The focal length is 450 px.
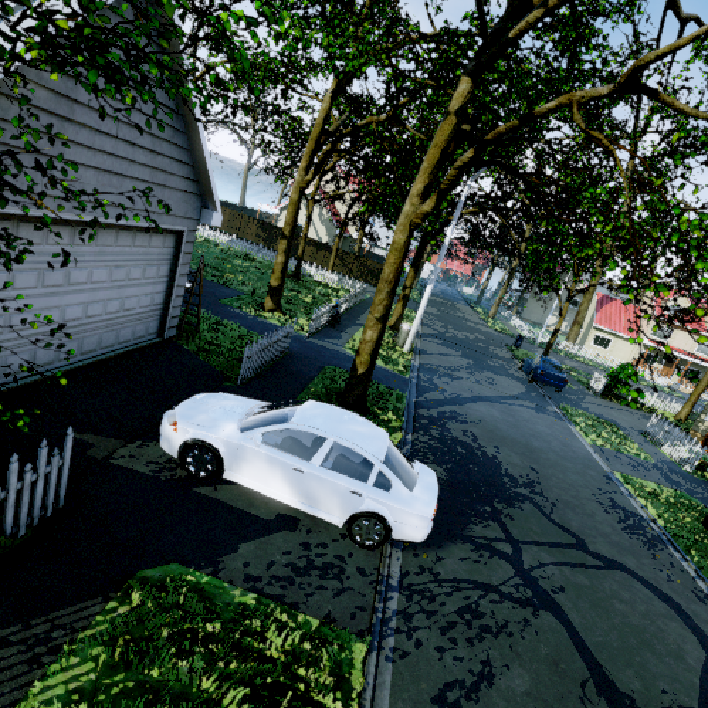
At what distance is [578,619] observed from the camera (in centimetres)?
663

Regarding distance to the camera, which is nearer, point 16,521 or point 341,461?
point 16,521

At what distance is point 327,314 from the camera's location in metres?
19.8

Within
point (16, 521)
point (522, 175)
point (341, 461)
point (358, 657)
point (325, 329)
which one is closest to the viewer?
point (358, 657)

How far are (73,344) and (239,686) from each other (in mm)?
6236

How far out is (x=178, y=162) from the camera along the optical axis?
9.12 meters

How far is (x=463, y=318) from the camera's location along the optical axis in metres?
43.3

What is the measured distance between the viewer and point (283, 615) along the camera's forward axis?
5088 mm

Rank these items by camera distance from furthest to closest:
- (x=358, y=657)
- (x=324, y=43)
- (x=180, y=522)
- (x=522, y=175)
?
(x=324, y=43), (x=522, y=175), (x=180, y=522), (x=358, y=657)

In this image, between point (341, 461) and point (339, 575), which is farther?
point (341, 461)

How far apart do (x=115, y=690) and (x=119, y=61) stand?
15.3ft

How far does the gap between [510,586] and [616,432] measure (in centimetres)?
1507

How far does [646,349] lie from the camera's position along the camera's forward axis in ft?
157

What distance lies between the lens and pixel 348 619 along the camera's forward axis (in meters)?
5.40

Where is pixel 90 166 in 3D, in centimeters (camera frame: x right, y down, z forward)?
(-379, -267, 706)

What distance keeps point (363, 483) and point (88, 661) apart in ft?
12.2

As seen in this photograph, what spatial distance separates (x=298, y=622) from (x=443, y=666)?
1.83 metres

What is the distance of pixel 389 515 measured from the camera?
6.56 meters

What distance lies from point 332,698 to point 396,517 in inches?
101

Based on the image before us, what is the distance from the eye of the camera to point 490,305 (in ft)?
244

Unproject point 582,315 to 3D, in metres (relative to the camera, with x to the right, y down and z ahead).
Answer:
(23.78, -3.81, 46.13)

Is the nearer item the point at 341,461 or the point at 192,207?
the point at 341,461

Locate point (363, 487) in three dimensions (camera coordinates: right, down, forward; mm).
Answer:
(163, 1999, 6593)
